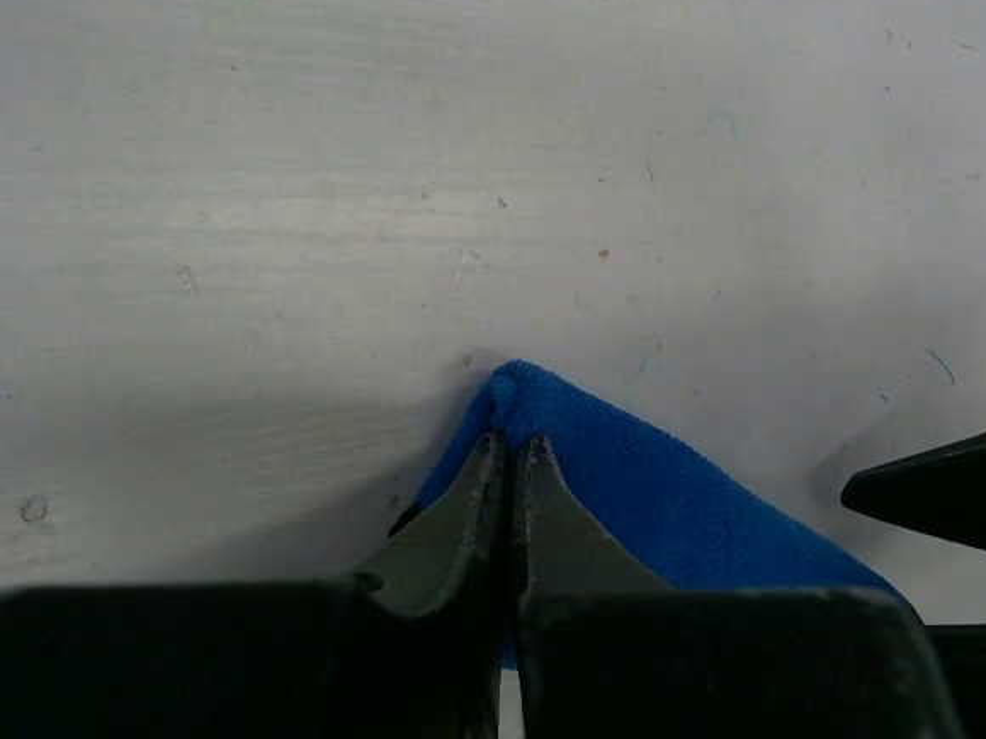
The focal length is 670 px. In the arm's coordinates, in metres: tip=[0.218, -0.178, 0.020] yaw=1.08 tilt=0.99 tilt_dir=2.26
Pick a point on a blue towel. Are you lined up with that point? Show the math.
Blue towel: pixel (682, 517)
Spot straight below the gripper: (488, 439)
Error right in the picture: about 0.041 m
Error up in the picture: about -0.019 m
Picture right, in the arm's axes = (cos(yaw), sin(yaw)) = (cos(1.08), sin(1.08)) = (0.471, 0.882)
Picture up, in the arm's axes = (-sin(yaw), cos(yaw)) = (-0.882, 0.471)
Move = error right * picture right + error up * picture up = 0.041 * (0.471, 0.882) + (-0.019) * (-0.882, 0.471) = (0.036, 0.027) m
Target = tip + move = (0.218, -0.178) + (0.036, 0.027) = (0.254, -0.151) m
Distance to move = sqrt(0.036^2 + 0.027^2) = 0.045 m
Lined up (within 0.02 m)? 0.045 >= 0.02, so no
